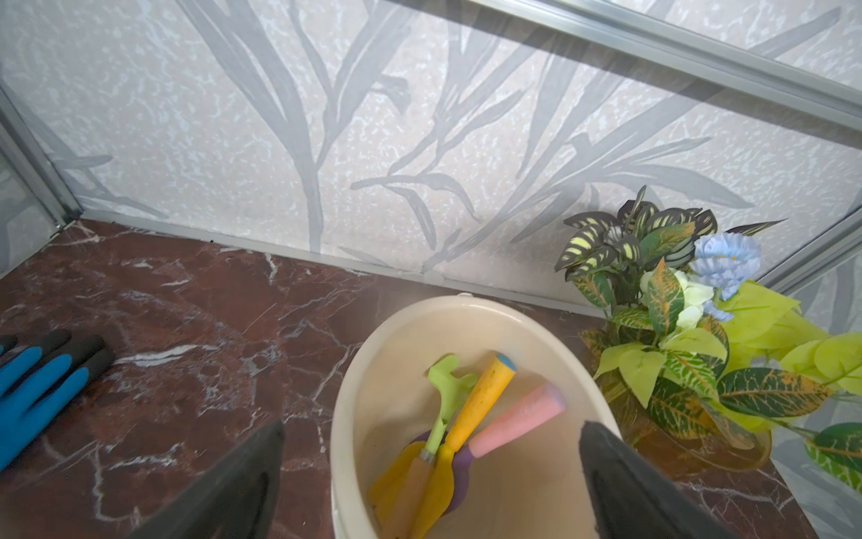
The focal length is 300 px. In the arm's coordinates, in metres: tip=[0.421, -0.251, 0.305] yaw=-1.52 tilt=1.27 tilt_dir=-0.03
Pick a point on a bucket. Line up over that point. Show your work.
Bucket: pixel (466, 302)
Spot straight below the gripper: below the picture
Gap right in the picture ≈ 0.066 m
Gap up in the picture ≈ 0.153 m
Picture right, in the arm's axes = (cos(yaw), sin(yaw)) = (cos(-1.52), sin(-1.52)) = (0.051, -0.999)
Picture up, in the arm's axes = (-sin(yaw), cos(yaw)) = (0.999, 0.051)
Move = gap right × picture right + gap up × picture up = 0.066 × (0.051, -0.999) + 0.153 × (0.999, 0.051) = (0.156, -0.058) m
Goal = tip + move = (0.421, -0.251) + (0.156, -0.058) = (0.577, -0.309) m
Length of the move = √(0.156² + (-0.058)²) = 0.166 m
Lined up before the move (within 0.02 m)? 0.166 ≥ 0.02, so no
